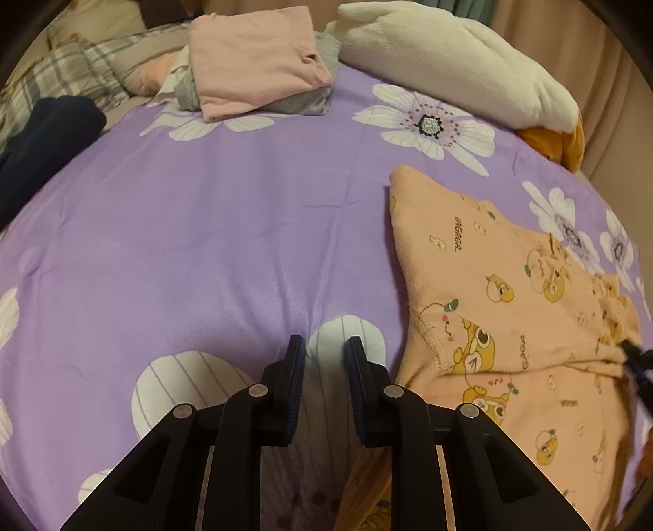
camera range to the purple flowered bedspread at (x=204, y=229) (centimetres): 14.5
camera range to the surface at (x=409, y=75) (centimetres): 30.6
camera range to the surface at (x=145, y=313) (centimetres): 10.6
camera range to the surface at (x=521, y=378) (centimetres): 10.9
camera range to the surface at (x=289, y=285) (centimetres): 13.1
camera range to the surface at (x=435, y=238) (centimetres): 15.2
